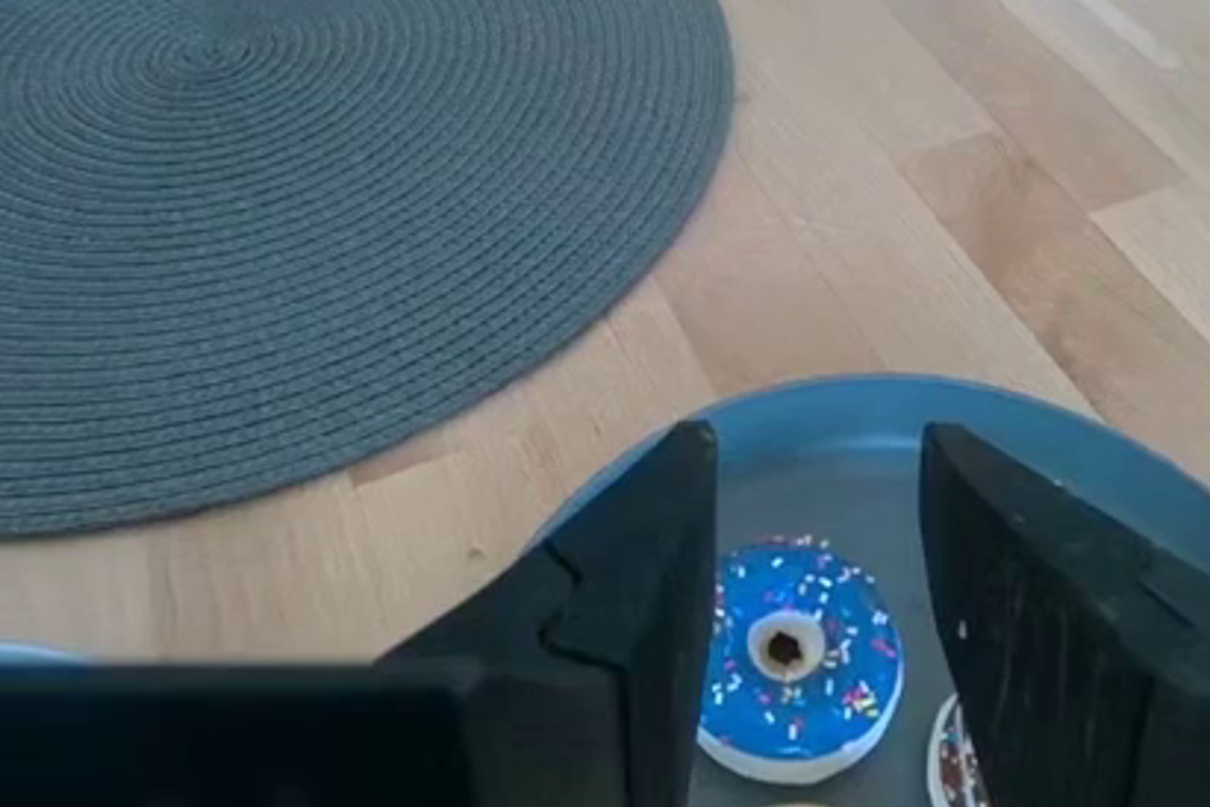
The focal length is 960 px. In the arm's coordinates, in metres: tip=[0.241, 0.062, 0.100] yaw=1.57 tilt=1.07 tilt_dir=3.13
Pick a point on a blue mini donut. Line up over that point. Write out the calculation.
Blue mini donut: at (796, 652)
Going straight down, the gripper lands at: (796, 740)
Offset right in the image ≈ 0.001 m
Offset up in the image ≈ 0.019 m
Image right, in the arm's axes = (cos(yaw), sin(yaw)) = (cos(1.57), sin(1.57)) = (0.001, 1.000)
Image up, in the arm's axes = (-sin(yaw), cos(yaw)) = (-1.000, 0.001)
Move = offset right · image right + offset up · image up = 0.001 · (0.001, 1.000) + 0.019 · (-1.000, 0.001) = (-0.019, 0.001) m
New position = tip + move = (0.241, 0.062) + (-0.019, 0.001) = (0.222, 0.063) m
Distance to move = √((-0.019)² + 0.001²) = 0.019 m
Lined up before moving (within 0.02 m)? 0.019 < 0.02, so yes
